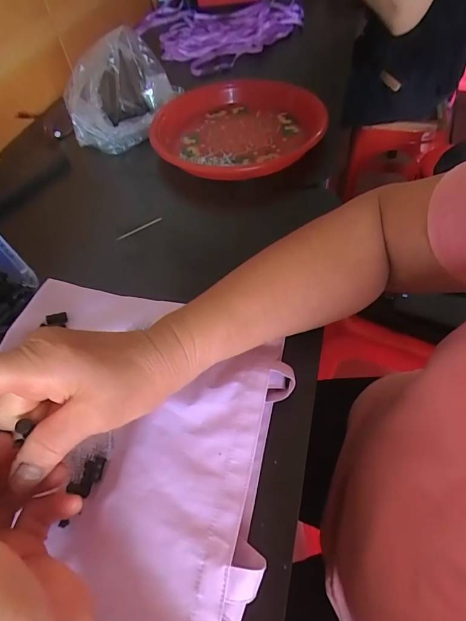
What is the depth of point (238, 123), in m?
0.50
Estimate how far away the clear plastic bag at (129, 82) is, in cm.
52.4
